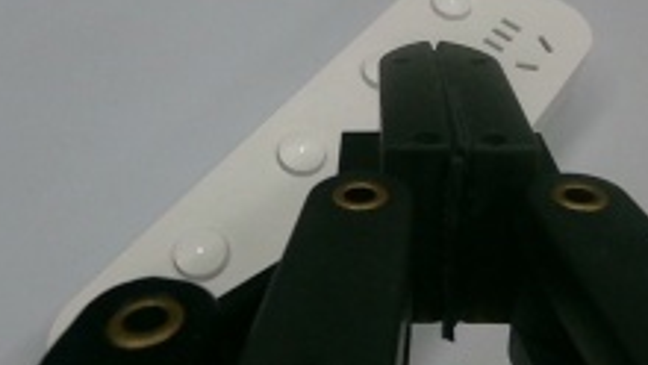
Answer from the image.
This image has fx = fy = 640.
Operator: Of the surface at [254, 248] and the surface at [125, 145], which is a longer way from the camera?
Robot: Comparing the surface at [125, 145] and the surface at [254, 248], the more distant object is the surface at [125, 145].
Operator: Is the surface at [472, 345] more remote from the camera than the surface at [210, 101]?
Robot: No.
Operator: Tell me the distance from the viewpoint to the power strip at [237, 201]. (Unit: mm) A rough figure will do.
Robot: The distance between the camera and the power strip at [237, 201] comes out to 192mm.
Operator: What is the depth separation between the surface at [290, 266] and the surface at [201, 251], the farther of the two (mm)? A rough figure will do.
Robot: In this image, the surface at [201, 251] is behind the surface at [290, 266] by roughly 116mm.
Operator: Depth estimate for the surface at [643, 316], please. (Unit: mm) A rough figure will do.
Robot: Along the camera's viewing axis, the surface at [643, 316] is 58mm out.
